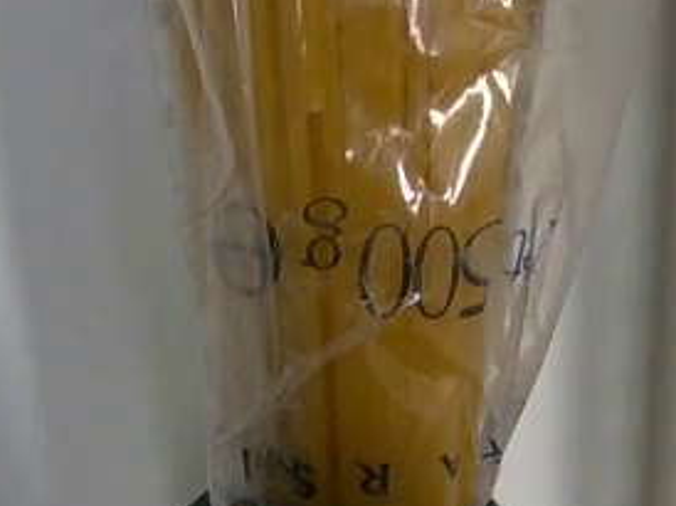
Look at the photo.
What's the distance between the point at (57,302) and the point at (324,208)? Answer in mm. 129 mm
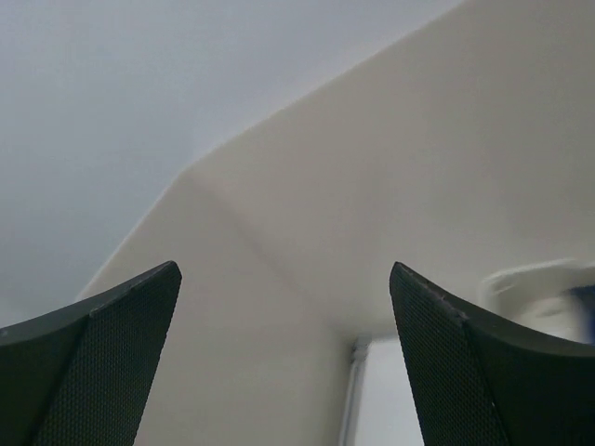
What's the distance between the point at (143,120) and the point at (334,44)? Answer in mm. 335 mm
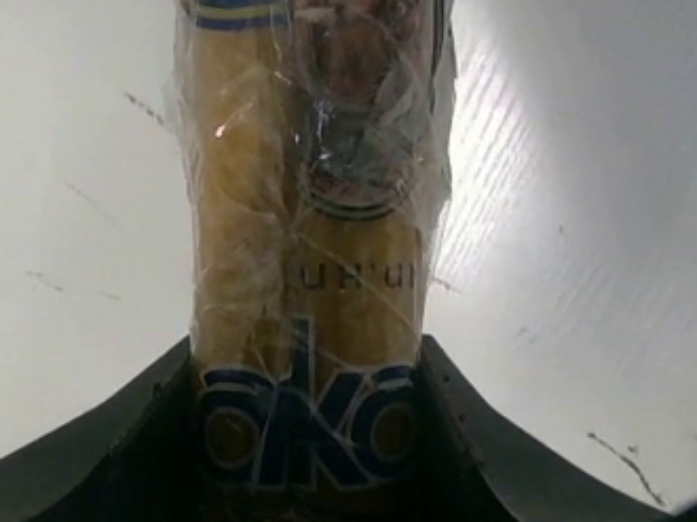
What's the distance between the point at (237,9) and the point at (231,504)? Answer in mm. 68 mm
